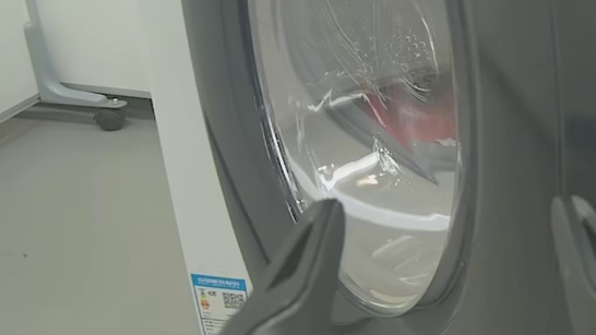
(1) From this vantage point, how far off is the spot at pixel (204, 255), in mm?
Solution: 626 mm
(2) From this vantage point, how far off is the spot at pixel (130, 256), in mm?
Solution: 809 mm
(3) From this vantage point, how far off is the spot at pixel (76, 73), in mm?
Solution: 1154 mm
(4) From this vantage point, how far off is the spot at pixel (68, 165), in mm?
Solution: 996 mm
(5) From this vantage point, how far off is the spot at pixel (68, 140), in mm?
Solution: 1063 mm
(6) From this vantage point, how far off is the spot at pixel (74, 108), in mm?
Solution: 1161 mm
